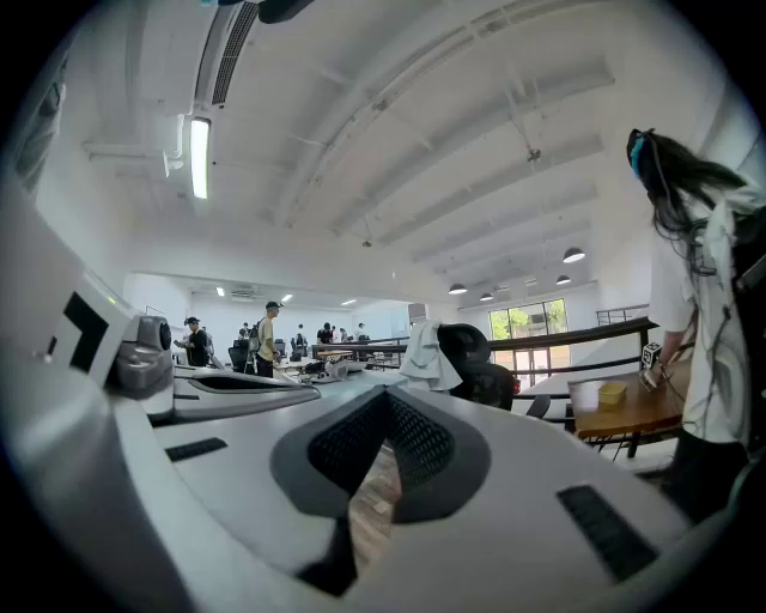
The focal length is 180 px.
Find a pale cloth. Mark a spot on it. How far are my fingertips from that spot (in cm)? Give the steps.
Where the fingertips would meet: pixel (374, 384), depth ≈ 10.7 cm
Pale cloth: pixel (425, 356), depth ≈ 66.6 cm
Forward = object depth − fingertip depth = 66.6 − 10.7 = 55.9 cm
Right of the fingertips ≈ 16.0 cm
Down from the fingertips ≈ 16.4 cm
Total distance = √(forward² + right² + down²) = √(55.9² + 16.0² + 16.4²) = 60.4 cm
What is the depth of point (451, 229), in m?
4.833
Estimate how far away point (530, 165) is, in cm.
243.8
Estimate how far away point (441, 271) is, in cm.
697.8
